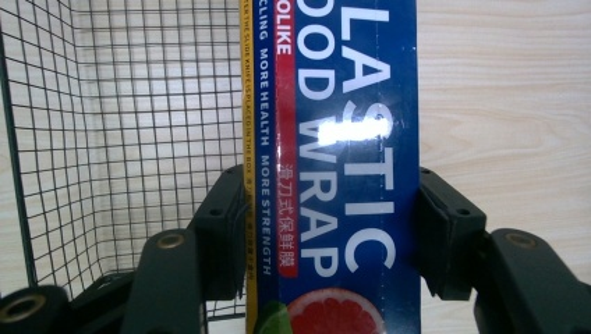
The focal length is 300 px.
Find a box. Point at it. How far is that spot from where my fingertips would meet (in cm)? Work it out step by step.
Where the fingertips would meet: at (321, 187), depth ≈ 11.4 cm
Box: at (331, 117), depth ≈ 8.1 cm
Ahead = object depth − fingertip depth = 8.1 − 11.4 = -3.3 cm
Right of the fingertips ≈ 0.0 cm
Down from the fingertips ≈ -2.1 cm
Straight-line distance = √(ahead² + right² + down²) = √((-3.3)² + 0.0² + (-2.1)²) = 3.9 cm
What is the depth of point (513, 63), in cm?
28.0
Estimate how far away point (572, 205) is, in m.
0.303
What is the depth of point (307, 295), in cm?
7.7
